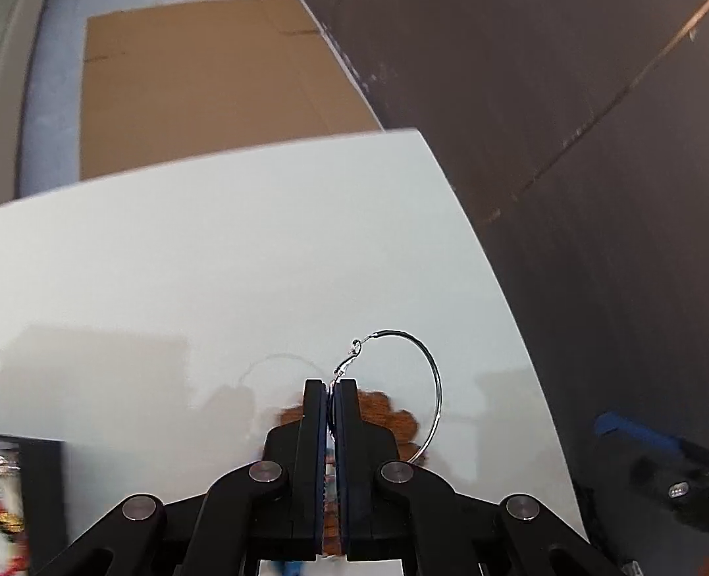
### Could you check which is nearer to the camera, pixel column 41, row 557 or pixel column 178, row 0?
pixel column 41, row 557

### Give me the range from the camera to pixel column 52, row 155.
about 649 millimeters

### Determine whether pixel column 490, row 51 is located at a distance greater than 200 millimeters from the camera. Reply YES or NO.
YES

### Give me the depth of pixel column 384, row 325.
about 245 millimeters

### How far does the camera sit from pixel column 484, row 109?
about 653 millimeters

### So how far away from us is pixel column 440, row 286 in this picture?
about 266 millimeters

